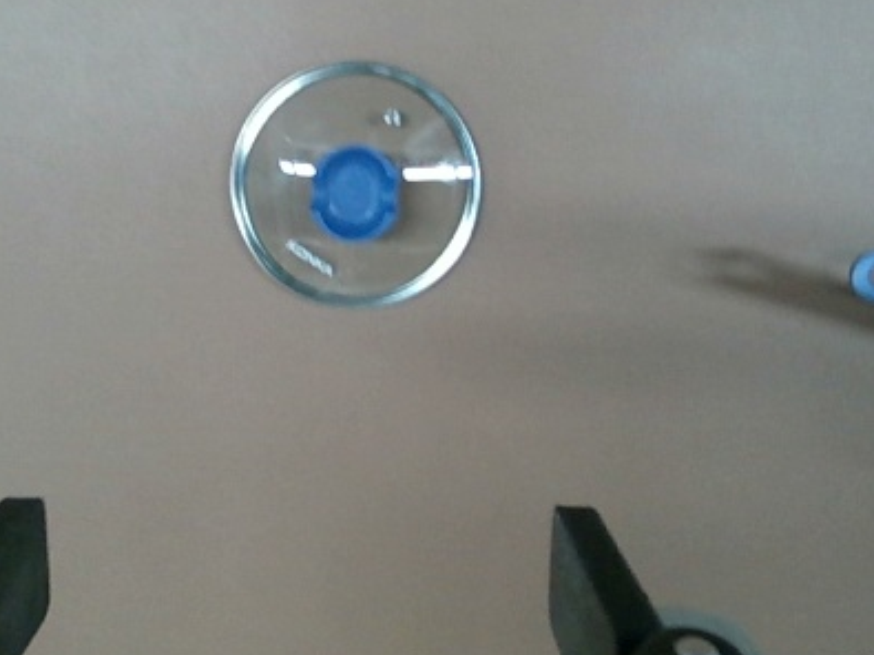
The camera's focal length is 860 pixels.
gripper advance to level with the lid at (359, 186): 389 millimeters
